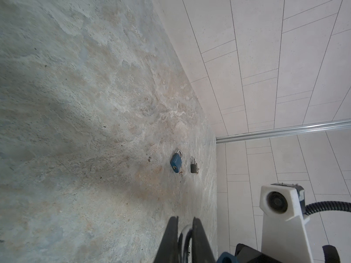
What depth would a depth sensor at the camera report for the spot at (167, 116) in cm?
40.4 centimetres.

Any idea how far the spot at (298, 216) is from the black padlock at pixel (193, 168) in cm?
36.4 centimetres.

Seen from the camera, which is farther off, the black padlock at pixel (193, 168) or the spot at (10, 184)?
The black padlock at pixel (193, 168).

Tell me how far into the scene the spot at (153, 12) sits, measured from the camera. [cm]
42.1 centimetres.

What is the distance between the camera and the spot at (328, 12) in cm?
41.1 centimetres.

